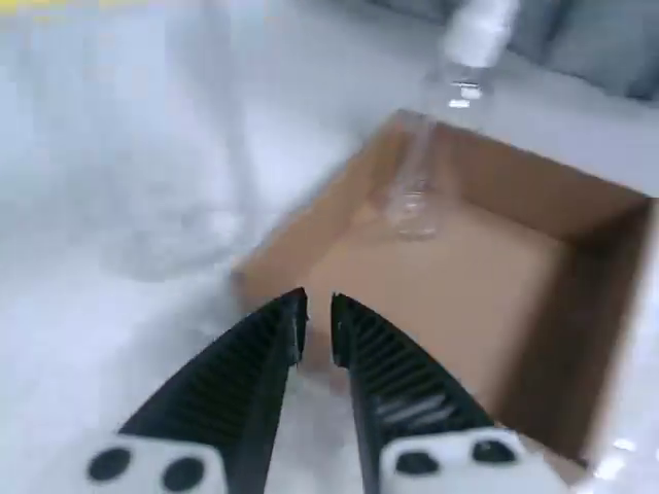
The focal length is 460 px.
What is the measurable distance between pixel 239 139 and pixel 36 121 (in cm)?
15.6

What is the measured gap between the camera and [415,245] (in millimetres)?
290

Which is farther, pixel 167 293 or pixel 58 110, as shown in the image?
pixel 58 110

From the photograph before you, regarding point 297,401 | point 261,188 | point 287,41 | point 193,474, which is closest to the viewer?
point 193,474

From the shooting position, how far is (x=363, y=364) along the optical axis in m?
0.107

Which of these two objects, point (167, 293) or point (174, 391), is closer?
point (174, 391)

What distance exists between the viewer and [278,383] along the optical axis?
0.117m

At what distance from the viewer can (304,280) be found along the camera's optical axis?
0.268 metres

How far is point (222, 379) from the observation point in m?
0.100

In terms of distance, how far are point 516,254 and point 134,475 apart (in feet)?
0.862

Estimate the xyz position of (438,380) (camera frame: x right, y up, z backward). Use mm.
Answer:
(21, -28, -98)

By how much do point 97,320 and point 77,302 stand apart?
0.72 inches

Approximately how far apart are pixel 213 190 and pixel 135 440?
25.2 centimetres

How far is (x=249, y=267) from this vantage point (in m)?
0.214

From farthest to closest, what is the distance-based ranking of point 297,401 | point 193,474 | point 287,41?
point 287,41 > point 297,401 > point 193,474

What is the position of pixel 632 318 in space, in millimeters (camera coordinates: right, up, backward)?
(126, -31, -200)

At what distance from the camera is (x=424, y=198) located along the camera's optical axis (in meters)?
0.270

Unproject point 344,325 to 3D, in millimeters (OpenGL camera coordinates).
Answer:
(2, -21, -127)

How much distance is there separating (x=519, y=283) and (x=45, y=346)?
0.852 feet

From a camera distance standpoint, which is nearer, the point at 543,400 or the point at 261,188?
the point at 543,400

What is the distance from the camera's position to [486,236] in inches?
11.80

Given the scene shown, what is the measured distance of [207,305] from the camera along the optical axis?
25.4cm
